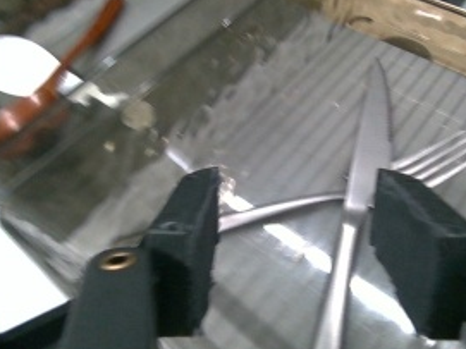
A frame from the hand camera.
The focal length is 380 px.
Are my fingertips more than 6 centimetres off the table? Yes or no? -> yes
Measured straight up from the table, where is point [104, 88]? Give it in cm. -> around 6.8 centimetres
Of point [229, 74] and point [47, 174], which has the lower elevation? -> point [229, 74]
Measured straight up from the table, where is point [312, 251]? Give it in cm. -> around 0.0 centimetres
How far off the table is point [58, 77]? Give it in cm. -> around 1.9 centimetres
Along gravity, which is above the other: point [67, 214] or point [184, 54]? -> point [184, 54]
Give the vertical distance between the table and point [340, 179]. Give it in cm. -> around 0.0 centimetres
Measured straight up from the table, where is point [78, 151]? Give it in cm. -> around 4.7 centimetres
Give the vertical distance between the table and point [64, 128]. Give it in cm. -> around 6.4 centimetres
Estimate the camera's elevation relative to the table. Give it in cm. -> around 19.0 centimetres
